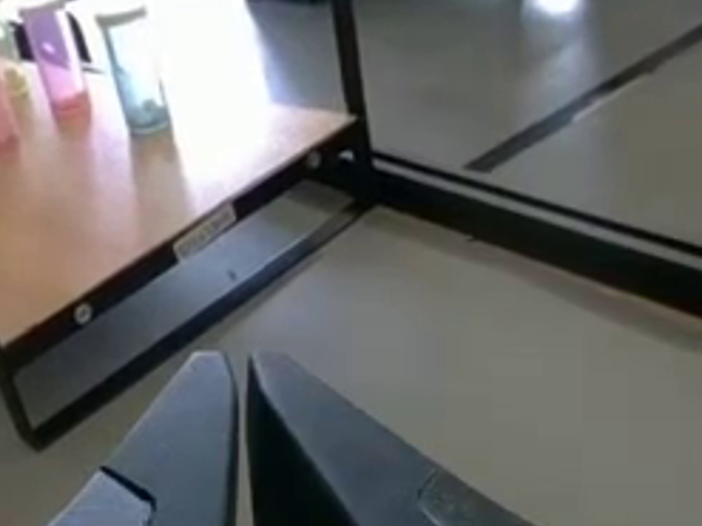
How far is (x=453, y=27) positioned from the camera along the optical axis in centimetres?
293.1

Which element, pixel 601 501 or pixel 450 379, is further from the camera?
pixel 450 379

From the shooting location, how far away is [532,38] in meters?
2.76

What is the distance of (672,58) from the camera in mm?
2461

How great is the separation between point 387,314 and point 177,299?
9.3cm

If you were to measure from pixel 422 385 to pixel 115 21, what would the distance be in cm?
22.3

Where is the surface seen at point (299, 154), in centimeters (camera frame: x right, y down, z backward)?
(-2.3, -4.7, -40.2)

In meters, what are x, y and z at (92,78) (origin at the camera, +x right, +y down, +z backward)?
(-0.146, -0.105, -0.505)

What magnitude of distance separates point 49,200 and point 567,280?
219mm

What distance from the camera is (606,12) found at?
283.6 centimetres

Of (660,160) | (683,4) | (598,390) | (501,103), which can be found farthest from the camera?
(683,4)

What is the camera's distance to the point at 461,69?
263.9 centimetres

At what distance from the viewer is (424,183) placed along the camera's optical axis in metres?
0.42

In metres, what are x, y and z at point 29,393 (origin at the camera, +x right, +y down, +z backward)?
(-0.129, 0.053, -0.356)

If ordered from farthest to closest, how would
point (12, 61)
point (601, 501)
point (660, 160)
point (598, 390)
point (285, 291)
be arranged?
point (660, 160) → point (12, 61) → point (285, 291) → point (598, 390) → point (601, 501)

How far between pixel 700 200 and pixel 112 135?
5.316 feet

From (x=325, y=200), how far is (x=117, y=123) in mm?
115

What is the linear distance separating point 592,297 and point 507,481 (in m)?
0.10

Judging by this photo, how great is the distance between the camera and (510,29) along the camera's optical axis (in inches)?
112.55

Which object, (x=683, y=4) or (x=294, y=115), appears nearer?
(x=294, y=115)

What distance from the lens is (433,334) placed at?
14.20 inches

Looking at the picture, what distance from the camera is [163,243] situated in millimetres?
354

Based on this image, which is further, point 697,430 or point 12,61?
point 12,61
